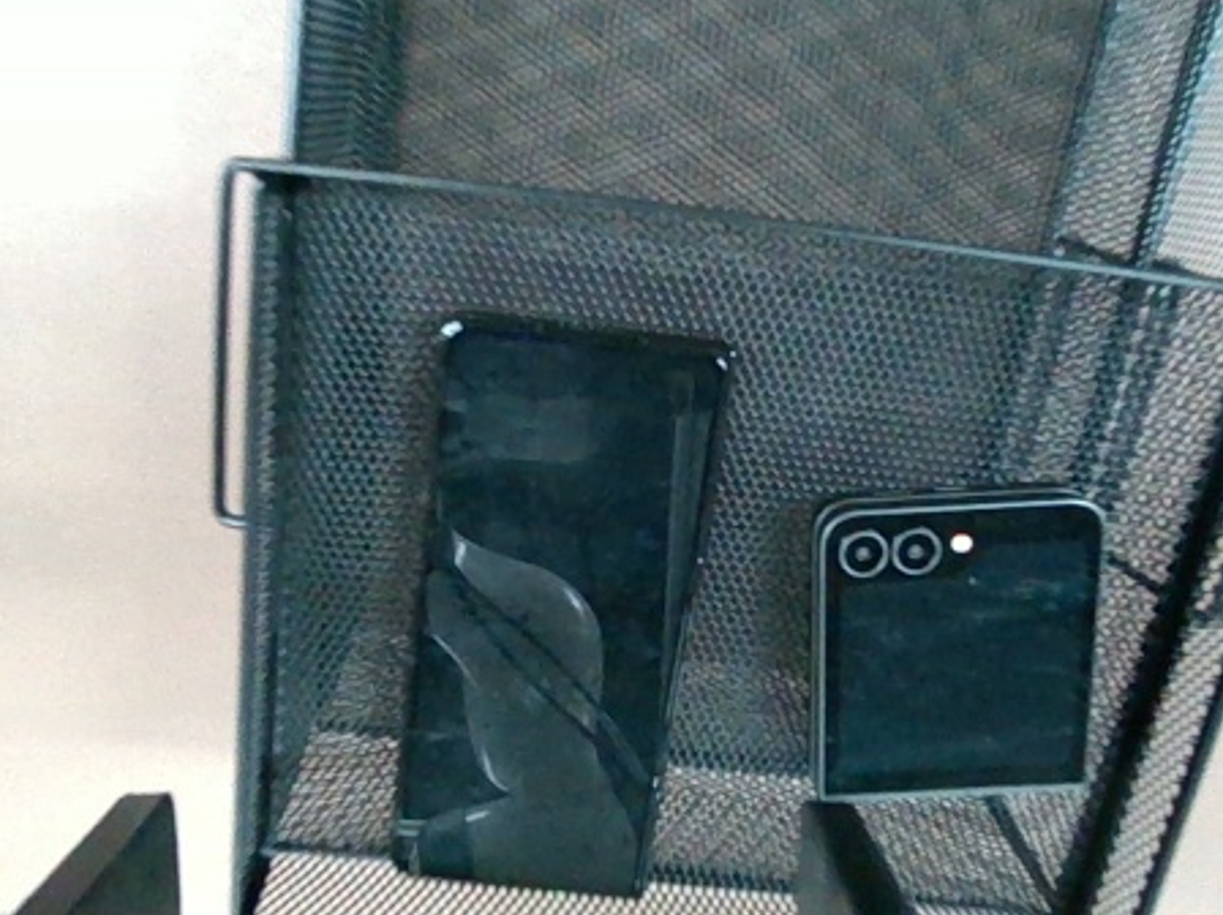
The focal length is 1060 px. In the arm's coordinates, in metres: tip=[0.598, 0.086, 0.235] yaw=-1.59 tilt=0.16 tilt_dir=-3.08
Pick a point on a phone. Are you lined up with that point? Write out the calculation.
Phone: at (957, 600)
Spot straight below the gripper: (516, 539)
Offset right in the picture ~ 0.113 m
Offset up in the picture ~ -0.011 m
Picture right, in the arm's axes = (cos(yaw), sin(yaw)) = (cos(-1.59), sin(-1.59)) = (-0.019, -1.000)
Picture up, in the arm's axes = (-sin(yaw), cos(yaw)) = (1.000, -0.019)
Move = offset right * picture right + offset up * picture up = 0.113 * (-0.019, -1.000) + (-0.011) * (1.000, -0.019) = (-0.013, -0.113) m
Goal = tip + move = (0.598, 0.086) + (-0.013, -0.113) = (0.585, -0.027) m
Distance to move = sqrt((-0.013)**2 + (-0.113)**2) = 0.114 m
Lined up (within 0.02 m)? 0.114 >= 0.02, so no
